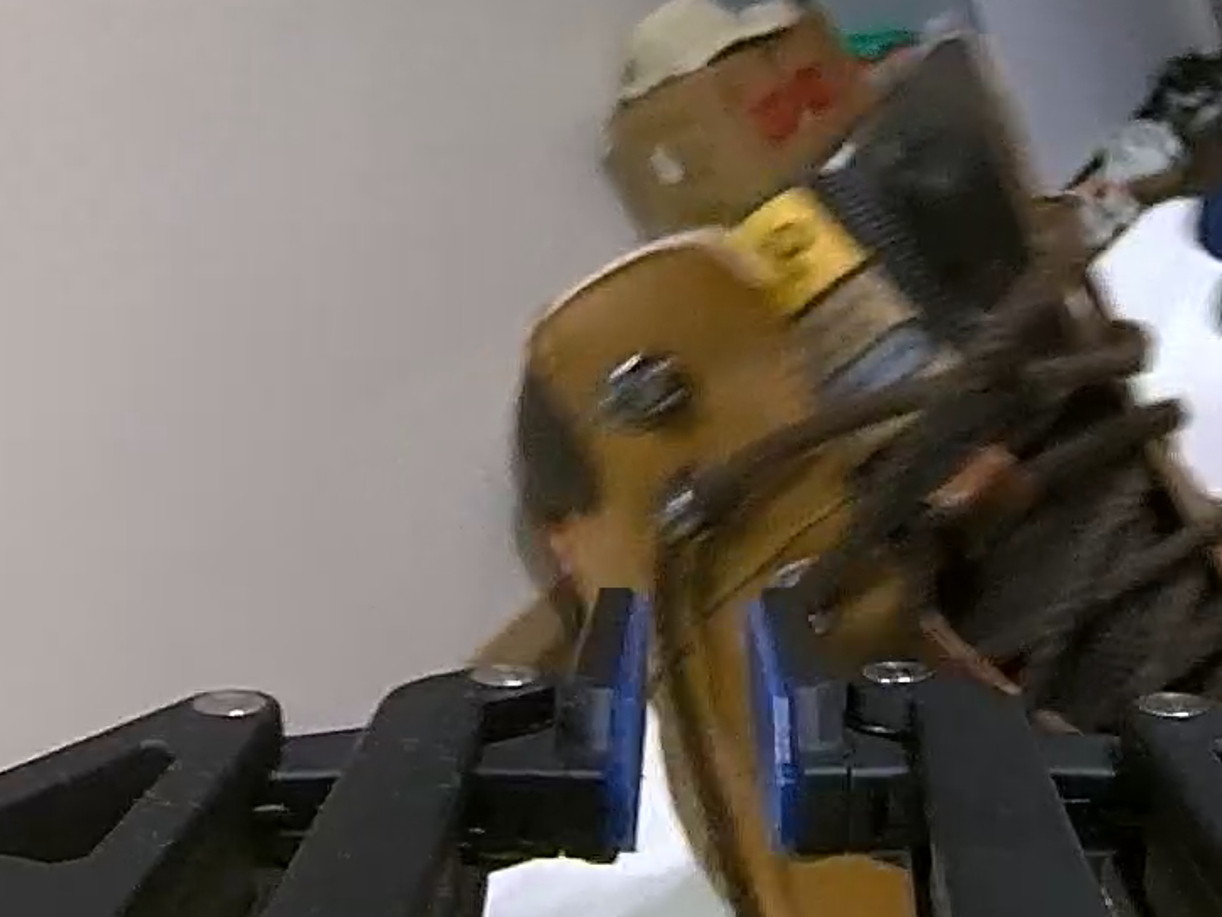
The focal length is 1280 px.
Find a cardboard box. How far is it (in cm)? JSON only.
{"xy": [723, 137], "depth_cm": 219.2}
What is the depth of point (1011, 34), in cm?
267.0
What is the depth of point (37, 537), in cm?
166.4
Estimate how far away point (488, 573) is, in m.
2.157
